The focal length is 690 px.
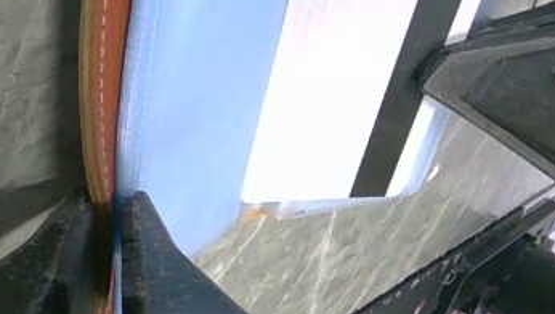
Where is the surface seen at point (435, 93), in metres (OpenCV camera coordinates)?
(0.042, -0.018, 0.199)

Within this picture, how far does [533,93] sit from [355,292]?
0.16 meters

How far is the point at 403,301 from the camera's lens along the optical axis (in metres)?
0.42

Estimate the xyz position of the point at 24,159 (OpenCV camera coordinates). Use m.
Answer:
(-0.051, 0.001, 0.135)

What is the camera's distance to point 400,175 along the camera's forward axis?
8.81 inches

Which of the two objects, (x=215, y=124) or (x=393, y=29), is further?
(x=393, y=29)

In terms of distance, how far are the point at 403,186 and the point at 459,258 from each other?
25.4 centimetres

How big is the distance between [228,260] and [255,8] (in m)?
0.10

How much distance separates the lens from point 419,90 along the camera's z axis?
206 mm

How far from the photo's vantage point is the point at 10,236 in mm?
142

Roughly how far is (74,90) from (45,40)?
0.049 ft

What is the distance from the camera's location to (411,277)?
1.359 feet

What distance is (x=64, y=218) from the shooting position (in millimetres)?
117

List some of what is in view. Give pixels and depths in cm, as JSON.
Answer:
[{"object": "pale grey credit card", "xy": [344, 36], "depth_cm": 18.0}, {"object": "brown cover", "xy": [111, 4], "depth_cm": 12.3}]

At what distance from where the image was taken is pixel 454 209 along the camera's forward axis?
40.8 centimetres

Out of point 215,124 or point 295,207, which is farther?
point 295,207

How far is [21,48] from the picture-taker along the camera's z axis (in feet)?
0.40

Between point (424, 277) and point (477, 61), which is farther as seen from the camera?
point (424, 277)
